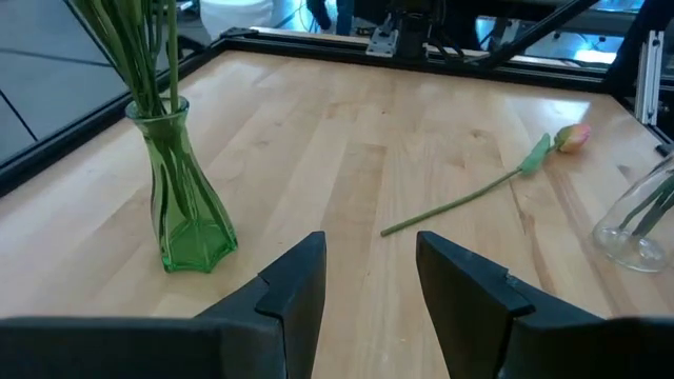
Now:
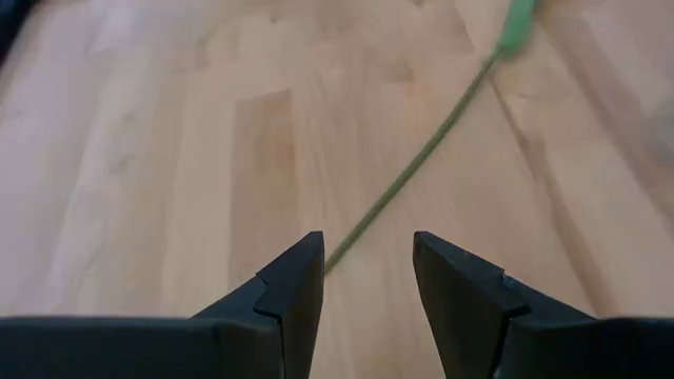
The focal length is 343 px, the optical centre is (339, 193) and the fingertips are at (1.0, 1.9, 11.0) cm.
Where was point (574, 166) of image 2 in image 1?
[549, 235]
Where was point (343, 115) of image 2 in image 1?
[417, 170]
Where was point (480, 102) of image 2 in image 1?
[501, 190]
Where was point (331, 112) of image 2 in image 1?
[409, 166]
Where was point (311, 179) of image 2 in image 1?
[389, 192]
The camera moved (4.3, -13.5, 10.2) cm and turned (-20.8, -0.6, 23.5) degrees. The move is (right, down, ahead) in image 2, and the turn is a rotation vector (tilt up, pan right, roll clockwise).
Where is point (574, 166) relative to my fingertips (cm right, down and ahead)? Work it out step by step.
Match in image 1: (549, 235)
Lens distortion: small
With the camera's turn undone = (549, 235) rotated by (20.8, 0.6, -23.5) degrees = (541, 15)
Disparity in y = 15 - 166 = -151 px
Pixels from centre = 15 - 193 = -178 px
Depth = (focal length × move down - pixels from centre × move ahead) / disparity = (343 × (-13.5) - (-178) × 10.2) / (-151) = (-4630.5 - (-1815.6)) / (-151) = -2814.9 / (-151) = 18.6 cm
Right of the camera ≈ 12.9 cm
Down from the camera ≈ -1.5 cm
From the fingertips = (right, down, depth) - fingertips = (12.9, -1.5, 18.6) - (1.0, 1.9, 11.0) = (11.9, -3.4, 7.6) cm
Would closing now pinch that exact spot? no
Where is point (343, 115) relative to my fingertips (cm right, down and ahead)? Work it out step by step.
Match in image 1: (417, 170)
Lens distortion: small
With the camera's turn undone = (417, 170) rotated by (20.8, 0.6, -23.5) degrees = (385, 4)
Disparity in y = 4 - 115 = -111 px
Pixels from centre = 4 - 193 = -189 px
Depth = (focal length × move down - pixels from centre × move ahead) / disparity = (343 × (-13.5) - (-189) × 10.2) / (-111) = (-4630.5 - (-1927.8)) / (-111) = -2702.7 / (-111) = 24.3 cm
Right of the camera = (x - centre x) × depth / focal length = (343 - 339) × 24.3 / 343 = 0.3 cm
Down from the camera = (y - centre y) × depth / focal length = (115 - 193) × 24.3 / 343 = -5.5 cm
From the fingertips = (right, down, depth) - fingertips = (0.3, -5.5, 24.3) - (1.0, 1.9, 11.0) = (-0.7, -7.4, 13.3) cm
Would closing now pinch that exact spot? no
